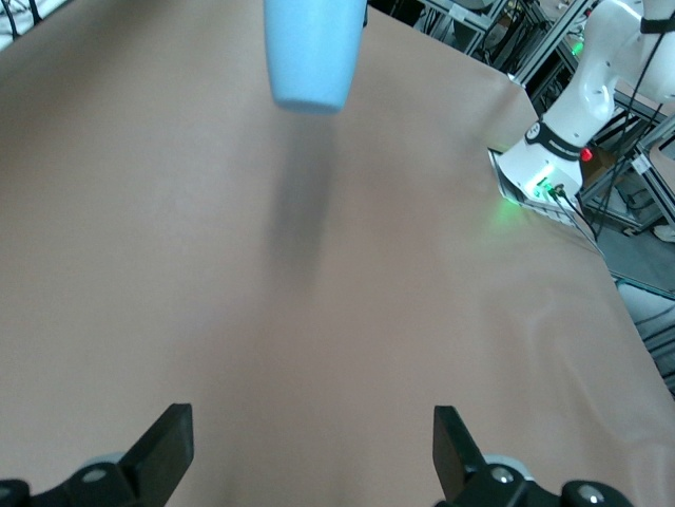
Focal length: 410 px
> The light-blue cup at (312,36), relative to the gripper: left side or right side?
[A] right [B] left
B
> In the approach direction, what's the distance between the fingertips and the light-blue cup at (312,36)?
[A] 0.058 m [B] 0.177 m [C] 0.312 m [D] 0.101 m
B
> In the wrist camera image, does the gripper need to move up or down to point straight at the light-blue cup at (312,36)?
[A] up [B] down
A
